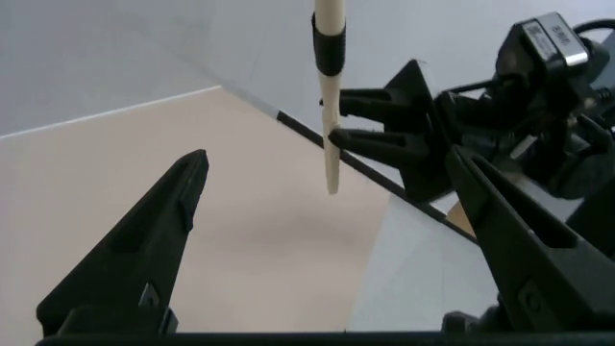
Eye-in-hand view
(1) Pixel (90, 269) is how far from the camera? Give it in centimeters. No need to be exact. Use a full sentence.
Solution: The distance from the camera to pixel (90, 269) is 7 centimeters.
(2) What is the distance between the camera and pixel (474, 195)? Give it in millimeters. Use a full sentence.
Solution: The camera sees pixel (474, 195) at a depth of 108 millimeters.
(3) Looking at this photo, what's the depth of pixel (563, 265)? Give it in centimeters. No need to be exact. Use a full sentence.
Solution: Relative to the camera, pixel (563, 265) sits at a depth of 7 centimeters.
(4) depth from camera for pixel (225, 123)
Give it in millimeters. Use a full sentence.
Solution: The camera is separated from pixel (225, 123) by 700 millimeters.
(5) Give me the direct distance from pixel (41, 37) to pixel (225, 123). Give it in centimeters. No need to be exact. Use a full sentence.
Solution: A straight line from pixel (41, 37) to pixel (225, 123) would be 34 centimeters long.
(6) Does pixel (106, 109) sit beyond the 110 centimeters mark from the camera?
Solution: No
